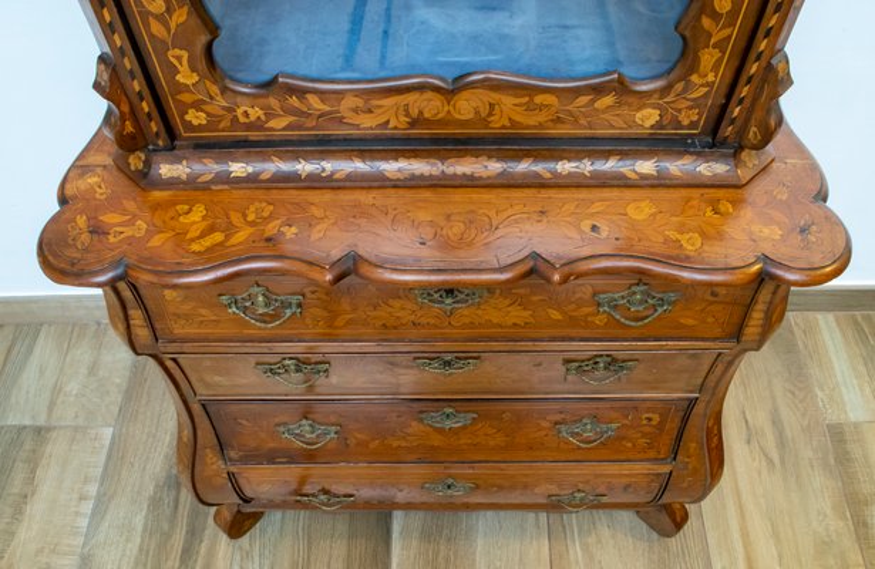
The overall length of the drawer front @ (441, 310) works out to 2.6ft.
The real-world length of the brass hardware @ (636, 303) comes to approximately 0.3ft.
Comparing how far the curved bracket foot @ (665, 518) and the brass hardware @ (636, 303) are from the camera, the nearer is the brass hardware.
